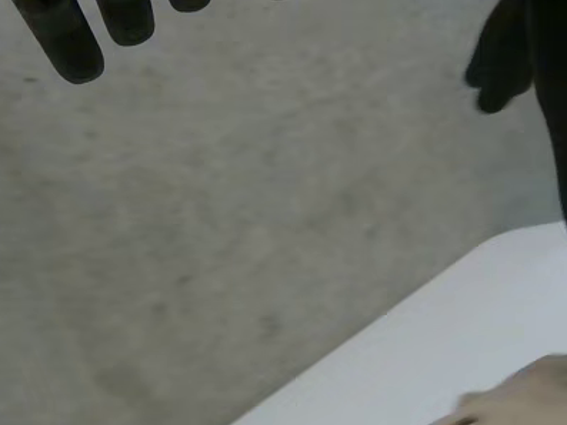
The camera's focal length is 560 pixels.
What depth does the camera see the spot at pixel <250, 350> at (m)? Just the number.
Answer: 0.657
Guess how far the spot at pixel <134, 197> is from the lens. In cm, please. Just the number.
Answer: 61.9
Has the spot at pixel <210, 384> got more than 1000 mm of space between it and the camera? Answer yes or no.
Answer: No
